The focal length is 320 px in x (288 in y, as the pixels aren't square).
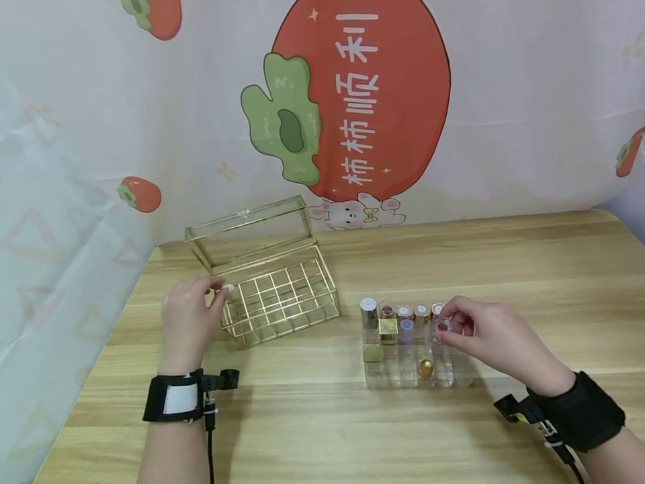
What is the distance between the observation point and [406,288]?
56.5 cm

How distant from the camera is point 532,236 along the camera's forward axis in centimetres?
61.3

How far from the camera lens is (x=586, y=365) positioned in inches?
17.05

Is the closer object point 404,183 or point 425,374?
point 425,374

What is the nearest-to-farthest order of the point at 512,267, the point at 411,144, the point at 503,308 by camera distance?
the point at 503,308 < the point at 411,144 < the point at 512,267

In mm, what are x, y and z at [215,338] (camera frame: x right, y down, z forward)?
(-190, 191, 567)

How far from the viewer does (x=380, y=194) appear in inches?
23.93

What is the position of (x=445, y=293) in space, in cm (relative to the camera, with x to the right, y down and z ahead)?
(21.1, 9.8, 54.1)

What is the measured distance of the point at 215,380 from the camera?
1.325 ft

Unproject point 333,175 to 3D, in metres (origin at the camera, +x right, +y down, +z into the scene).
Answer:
(0.021, -0.140, 0.601)

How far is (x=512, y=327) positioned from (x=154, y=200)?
1.997 feet

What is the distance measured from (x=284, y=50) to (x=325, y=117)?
5.03 inches

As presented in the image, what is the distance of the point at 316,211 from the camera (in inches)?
25.79

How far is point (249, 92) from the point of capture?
0.466m

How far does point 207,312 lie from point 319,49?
1.343 feet

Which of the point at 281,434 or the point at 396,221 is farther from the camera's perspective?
the point at 396,221

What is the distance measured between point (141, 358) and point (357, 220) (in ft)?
1.619

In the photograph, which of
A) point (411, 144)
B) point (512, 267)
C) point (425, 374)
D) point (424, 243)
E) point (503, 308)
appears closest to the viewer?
point (503, 308)

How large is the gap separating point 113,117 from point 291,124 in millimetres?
315

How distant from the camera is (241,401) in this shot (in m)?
0.477

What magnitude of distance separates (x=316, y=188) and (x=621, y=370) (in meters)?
0.544

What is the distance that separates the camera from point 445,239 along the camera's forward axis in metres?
0.646
